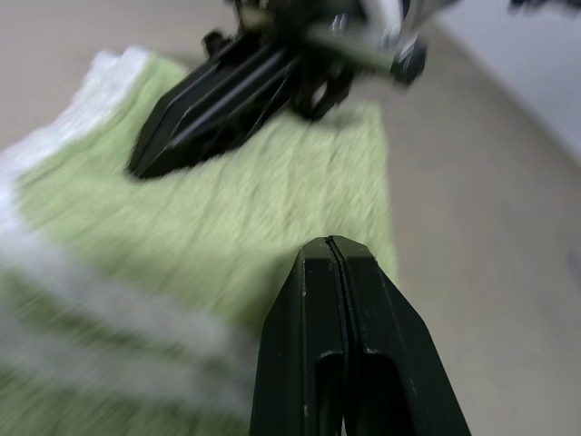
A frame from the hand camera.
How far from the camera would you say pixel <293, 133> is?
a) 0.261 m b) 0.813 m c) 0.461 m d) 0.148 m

d) 0.148 m

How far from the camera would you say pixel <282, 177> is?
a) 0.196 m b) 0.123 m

b) 0.123 m

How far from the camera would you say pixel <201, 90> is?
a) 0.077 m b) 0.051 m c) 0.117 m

c) 0.117 m

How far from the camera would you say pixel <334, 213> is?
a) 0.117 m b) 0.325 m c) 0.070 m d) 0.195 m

a) 0.117 m

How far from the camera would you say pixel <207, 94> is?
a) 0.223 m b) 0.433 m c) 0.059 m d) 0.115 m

d) 0.115 m

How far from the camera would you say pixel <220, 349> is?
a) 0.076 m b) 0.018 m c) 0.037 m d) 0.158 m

a) 0.076 m

